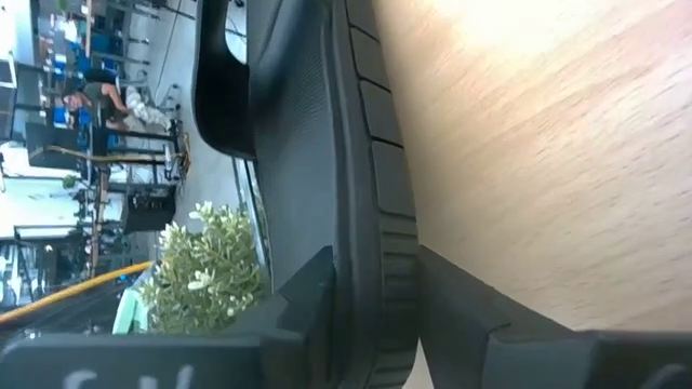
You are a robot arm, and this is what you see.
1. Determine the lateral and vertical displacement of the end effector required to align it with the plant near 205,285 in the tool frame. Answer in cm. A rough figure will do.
left 10 centimeters / down 8 centimeters
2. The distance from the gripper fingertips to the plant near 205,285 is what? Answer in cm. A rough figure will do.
15 centimeters
